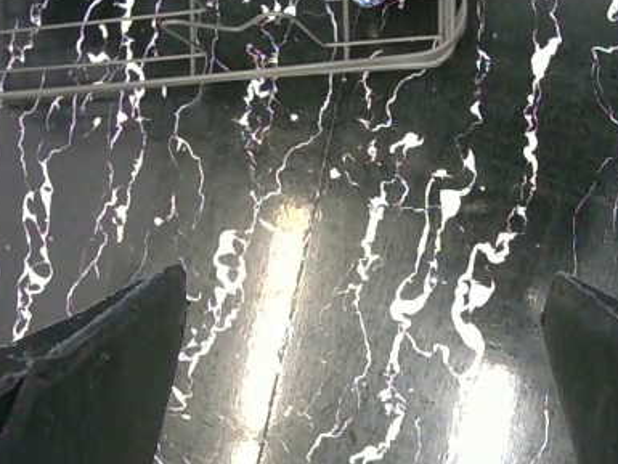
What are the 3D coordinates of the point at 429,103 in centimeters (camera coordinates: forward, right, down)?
(40.6, 7.9, -8.4)

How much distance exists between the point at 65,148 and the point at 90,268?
0.307 ft

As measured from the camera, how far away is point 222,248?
0.45 meters

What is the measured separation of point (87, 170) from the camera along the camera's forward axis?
0.48m

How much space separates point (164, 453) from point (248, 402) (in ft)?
0.25

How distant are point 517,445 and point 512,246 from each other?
12.7cm

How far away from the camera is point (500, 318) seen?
15.59 inches

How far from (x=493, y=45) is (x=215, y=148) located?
0.20 metres

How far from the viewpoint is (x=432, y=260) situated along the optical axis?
0.41m

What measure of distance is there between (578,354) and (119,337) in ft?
0.28

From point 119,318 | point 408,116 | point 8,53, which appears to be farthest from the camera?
point 8,53

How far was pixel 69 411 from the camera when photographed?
0.10 meters

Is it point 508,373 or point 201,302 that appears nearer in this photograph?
point 508,373

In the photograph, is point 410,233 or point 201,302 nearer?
point 410,233

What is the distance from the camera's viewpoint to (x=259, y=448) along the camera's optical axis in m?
0.45

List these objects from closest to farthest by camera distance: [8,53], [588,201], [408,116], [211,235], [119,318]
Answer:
[119,318] < [588,201] < [408,116] < [211,235] < [8,53]

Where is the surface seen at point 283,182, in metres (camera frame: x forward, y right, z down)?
(0.438, -0.017, -0.035)

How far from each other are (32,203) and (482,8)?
1.185ft

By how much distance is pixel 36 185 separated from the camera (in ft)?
1.64

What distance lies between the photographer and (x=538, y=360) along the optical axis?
38.9 cm

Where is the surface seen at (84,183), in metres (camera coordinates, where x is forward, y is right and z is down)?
(0.486, -0.167, -0.037)

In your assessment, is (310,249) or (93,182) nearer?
(310,249)

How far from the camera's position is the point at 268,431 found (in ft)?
1.46
